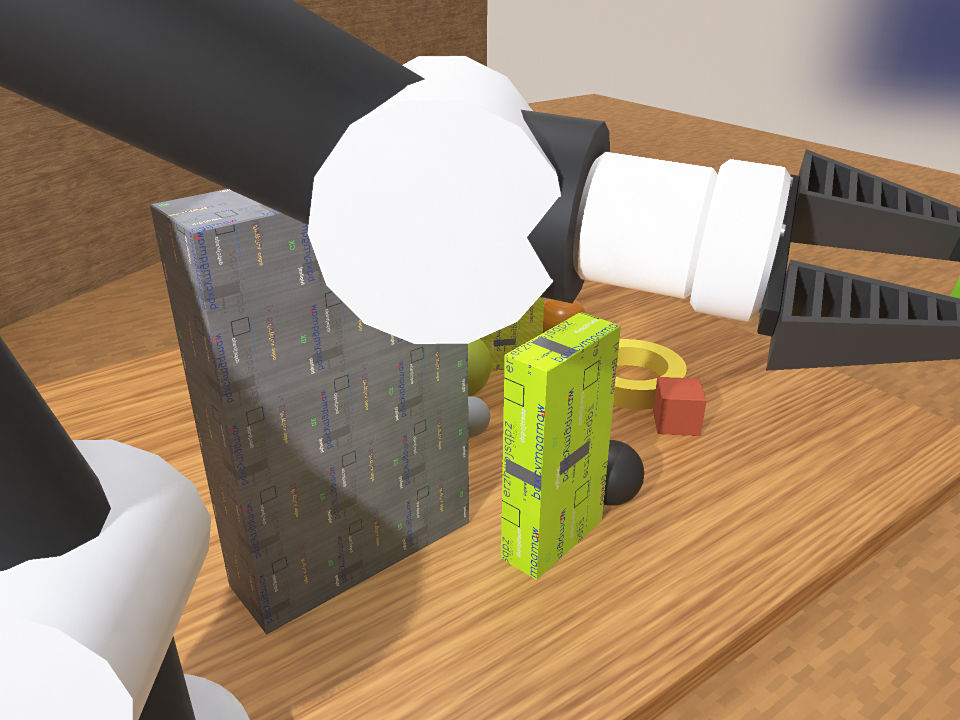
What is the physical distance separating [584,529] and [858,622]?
4.094 ft

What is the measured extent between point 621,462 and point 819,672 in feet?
3.67

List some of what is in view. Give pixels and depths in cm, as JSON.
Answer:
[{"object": "box", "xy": [306, 411], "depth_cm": 51.0}]

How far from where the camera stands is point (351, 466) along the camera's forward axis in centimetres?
55.4

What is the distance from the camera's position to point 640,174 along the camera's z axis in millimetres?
320

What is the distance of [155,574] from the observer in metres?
0.36

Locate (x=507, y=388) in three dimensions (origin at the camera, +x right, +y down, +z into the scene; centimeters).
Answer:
(1.9, 2.0, 55.1)

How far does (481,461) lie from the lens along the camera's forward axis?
74.6 centimetres

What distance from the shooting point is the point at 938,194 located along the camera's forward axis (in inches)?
164.49

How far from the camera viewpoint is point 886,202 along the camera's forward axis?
34.3cm

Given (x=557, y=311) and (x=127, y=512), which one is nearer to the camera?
(x=127, y=512)

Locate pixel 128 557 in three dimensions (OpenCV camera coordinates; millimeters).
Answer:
(-156, 88, 349)

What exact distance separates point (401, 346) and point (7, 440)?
0.27 metres

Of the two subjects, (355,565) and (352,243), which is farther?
(355,565)

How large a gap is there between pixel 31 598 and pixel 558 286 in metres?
0.24

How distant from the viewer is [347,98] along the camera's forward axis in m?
0.30

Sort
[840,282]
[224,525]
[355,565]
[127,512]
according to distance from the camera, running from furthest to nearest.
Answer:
1. [355,565]
2. [224,525]
3. [127,512]
4. [840,282]

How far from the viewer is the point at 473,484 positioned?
715mm
